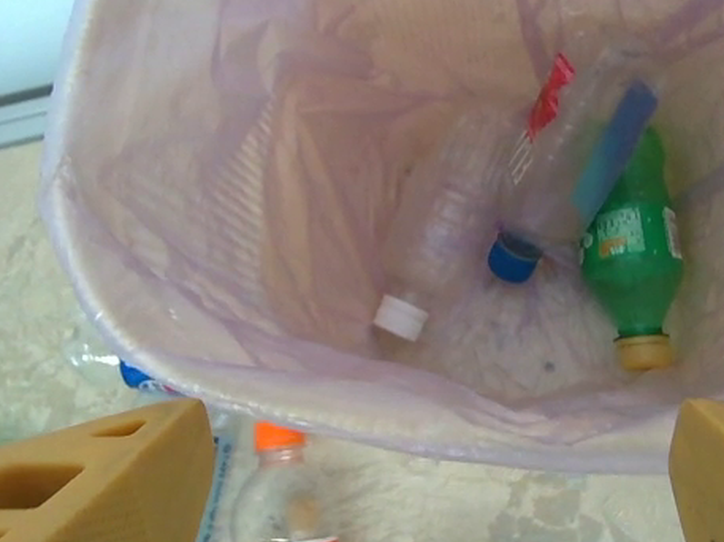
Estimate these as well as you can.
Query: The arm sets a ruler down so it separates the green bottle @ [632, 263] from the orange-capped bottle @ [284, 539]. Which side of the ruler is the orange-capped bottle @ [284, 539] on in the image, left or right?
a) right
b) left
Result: b) left
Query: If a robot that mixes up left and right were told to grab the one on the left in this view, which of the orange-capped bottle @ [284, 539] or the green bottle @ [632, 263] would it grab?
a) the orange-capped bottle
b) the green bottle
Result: b) the green bottle
